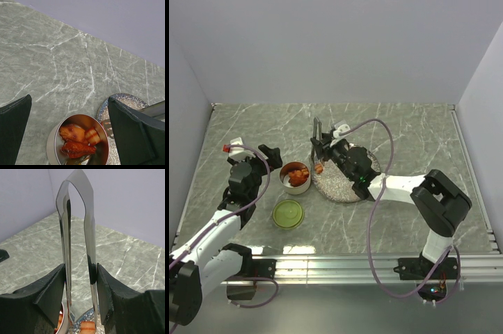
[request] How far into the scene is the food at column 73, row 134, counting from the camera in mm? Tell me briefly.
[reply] Roughly 288 mm from the viewpoint.
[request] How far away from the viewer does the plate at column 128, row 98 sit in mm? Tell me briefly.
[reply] 448 mm or so.
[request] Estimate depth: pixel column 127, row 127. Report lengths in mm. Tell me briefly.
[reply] About 96 mm from the camera.
